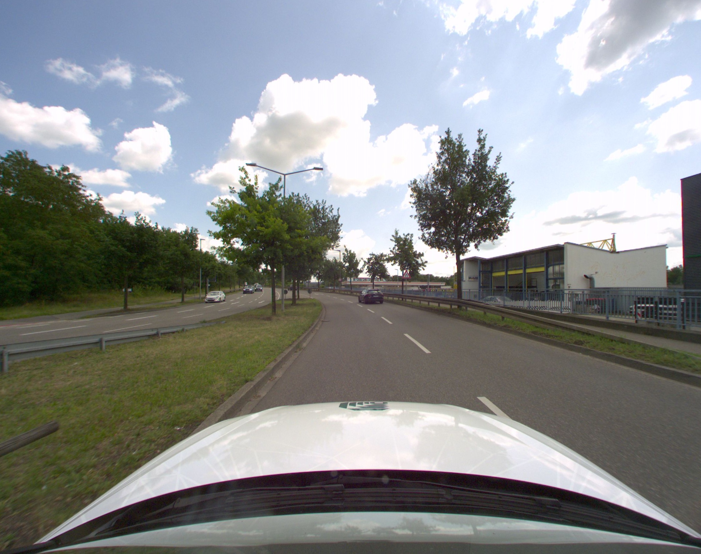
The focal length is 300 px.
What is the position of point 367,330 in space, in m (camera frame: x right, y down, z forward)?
(0.63, 1.92, 10.63)

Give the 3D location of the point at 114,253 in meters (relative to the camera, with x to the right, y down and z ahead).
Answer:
(-18.09, -1.78, 23.59)

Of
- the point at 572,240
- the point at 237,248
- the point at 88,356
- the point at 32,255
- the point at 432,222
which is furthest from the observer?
the point at 32,255

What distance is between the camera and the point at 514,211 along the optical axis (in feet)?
46.6

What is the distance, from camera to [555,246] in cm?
2727

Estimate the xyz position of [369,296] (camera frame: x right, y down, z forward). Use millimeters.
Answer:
(1746, 1760, 26924)

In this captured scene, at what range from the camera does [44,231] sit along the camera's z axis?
28605 mm

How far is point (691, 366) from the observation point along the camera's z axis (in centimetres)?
450

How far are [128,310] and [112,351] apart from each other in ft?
72.4

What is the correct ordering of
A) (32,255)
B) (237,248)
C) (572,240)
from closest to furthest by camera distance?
(237,248)
(572,240)
(32,255)

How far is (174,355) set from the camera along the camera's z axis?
690 centimetres

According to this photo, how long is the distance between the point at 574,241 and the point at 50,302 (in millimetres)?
50342

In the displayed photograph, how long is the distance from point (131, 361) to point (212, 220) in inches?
359

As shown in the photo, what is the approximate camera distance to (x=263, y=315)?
17.3m

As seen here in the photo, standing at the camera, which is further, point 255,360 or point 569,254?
point 569,254

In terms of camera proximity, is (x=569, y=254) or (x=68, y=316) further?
(x=569, y=254)

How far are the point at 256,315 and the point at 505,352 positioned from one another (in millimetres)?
13593

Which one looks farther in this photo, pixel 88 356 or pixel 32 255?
pixel 32 255

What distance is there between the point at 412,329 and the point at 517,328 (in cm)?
333

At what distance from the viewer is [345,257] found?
51.9 meters

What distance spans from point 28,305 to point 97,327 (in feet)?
55.5

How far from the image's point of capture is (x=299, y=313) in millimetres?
17454

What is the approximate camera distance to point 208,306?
31.4 meters
